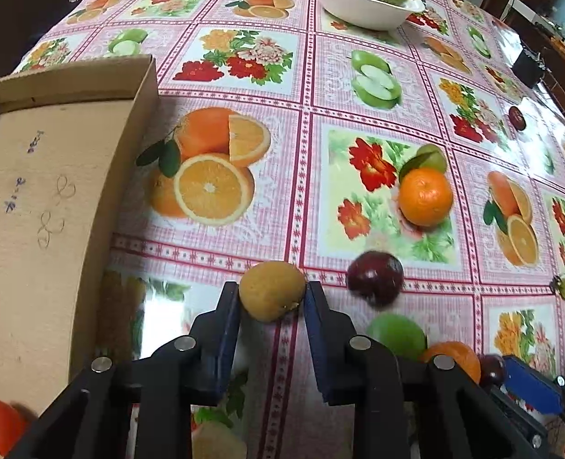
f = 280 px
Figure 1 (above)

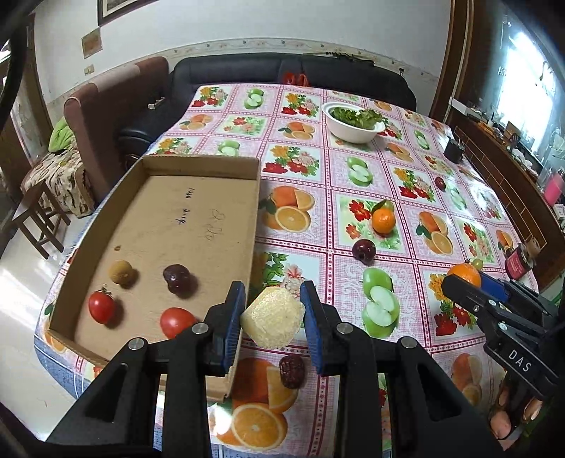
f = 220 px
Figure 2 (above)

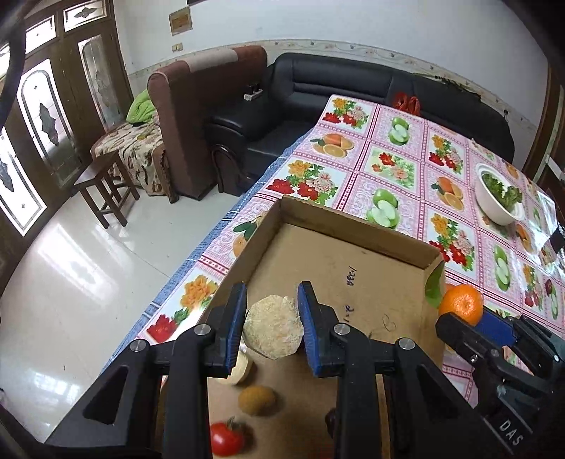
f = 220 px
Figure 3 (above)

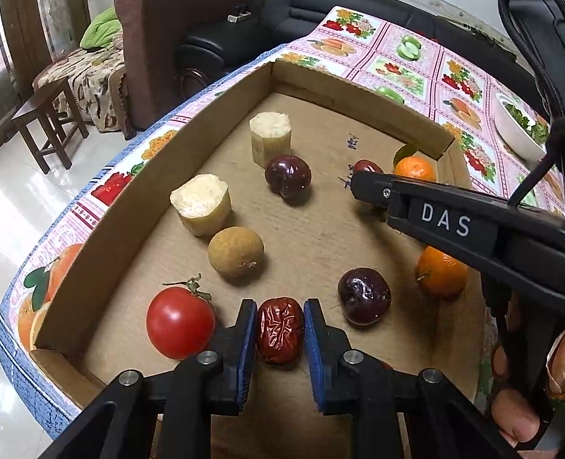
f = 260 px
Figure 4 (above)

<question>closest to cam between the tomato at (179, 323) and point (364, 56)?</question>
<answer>In the comparison between the tomato at (179, 323) and point (364, 56), the closer to the camera is the tomato at (179, 323).</answer>
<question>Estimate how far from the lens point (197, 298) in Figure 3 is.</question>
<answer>From where the picture was taken, point (197, 298) in Figure 3 is about 0.204 meters away.</answer>
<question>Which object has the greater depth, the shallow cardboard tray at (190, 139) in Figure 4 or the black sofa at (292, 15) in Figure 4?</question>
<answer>Looking at the shallow cardboard tray at (190, 139) in Figure 4 and the black sofa at (292, 15) in Figure 4, the one further back is the black sofa.</answer>
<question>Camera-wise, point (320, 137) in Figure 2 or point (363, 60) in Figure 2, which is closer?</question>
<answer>Between point (320, 137) in Figure 2 and point (363, 60) in Figure 2, the one closer to the camera is point (320, 137) in Figure 2.</answer>
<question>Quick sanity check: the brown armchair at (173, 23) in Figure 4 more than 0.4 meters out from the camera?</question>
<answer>yes</answer>
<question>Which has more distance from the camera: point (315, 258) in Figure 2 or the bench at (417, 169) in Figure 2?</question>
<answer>Of the bench at (417, 169) in Figure 2 and point (315, 258) in Figure 2, the more remote from the camera is the bench at (417, 169) in Figure 2.</answer>
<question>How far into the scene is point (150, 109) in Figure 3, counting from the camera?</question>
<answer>Seen from the camera, point (150, 109) in Figure 3 lies at a depth of 1.621 meters.</answer>
